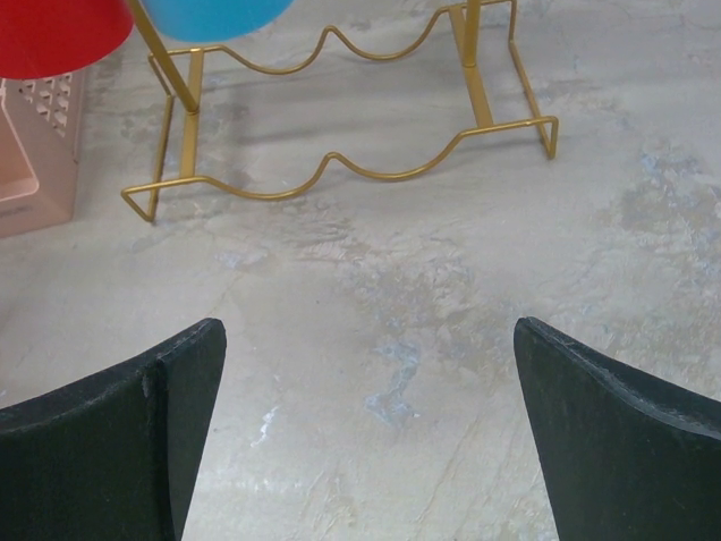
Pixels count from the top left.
is the blue cup located at 200,19 on the gripper's right side
(a) Yes (b) No
Answer: (b)
How far in front of the end effector tip, along its axis, is the blue cup located at 200,19?
(a) 305 mm (b) 161 mm (c) 45 mm (d) 85 mm
Answer: (b)
